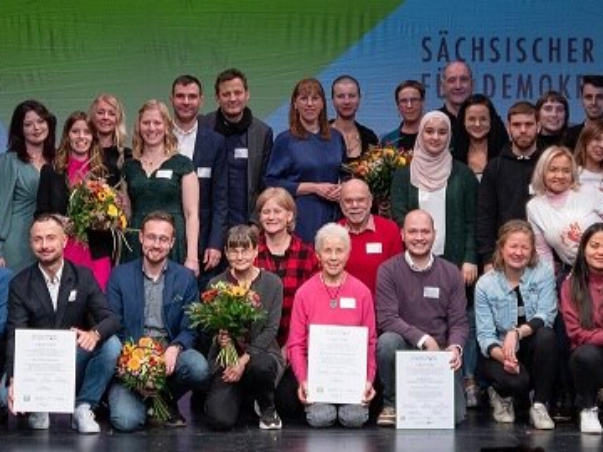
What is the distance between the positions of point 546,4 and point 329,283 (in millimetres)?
3206

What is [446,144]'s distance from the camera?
8988mm

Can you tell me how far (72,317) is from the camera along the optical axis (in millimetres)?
8169

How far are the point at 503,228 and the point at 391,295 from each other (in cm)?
58

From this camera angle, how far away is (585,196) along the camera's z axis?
8.80 m

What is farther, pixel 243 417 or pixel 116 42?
pixel 116 42

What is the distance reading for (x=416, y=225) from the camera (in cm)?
842

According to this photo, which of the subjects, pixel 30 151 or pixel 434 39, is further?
pixel 434 39

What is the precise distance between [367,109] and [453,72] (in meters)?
1.14

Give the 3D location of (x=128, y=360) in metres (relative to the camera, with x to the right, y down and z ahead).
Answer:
(-0.73, 0.57, 8.02)

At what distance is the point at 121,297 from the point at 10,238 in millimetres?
845

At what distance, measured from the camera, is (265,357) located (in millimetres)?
8198

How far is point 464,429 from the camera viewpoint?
817 centimetres

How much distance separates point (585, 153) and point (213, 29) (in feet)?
8.32

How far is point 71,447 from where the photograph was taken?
738 centimetres

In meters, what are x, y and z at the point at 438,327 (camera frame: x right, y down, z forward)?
(0.60, 0.44, 8.46)

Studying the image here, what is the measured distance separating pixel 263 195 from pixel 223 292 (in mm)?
617

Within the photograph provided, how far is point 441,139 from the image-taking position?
8.93 meters

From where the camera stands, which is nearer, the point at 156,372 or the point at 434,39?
the point at 156,372

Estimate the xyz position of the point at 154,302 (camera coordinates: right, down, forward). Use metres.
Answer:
(-0.64, 0.33, 8.31)

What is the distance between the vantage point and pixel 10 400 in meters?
7.82
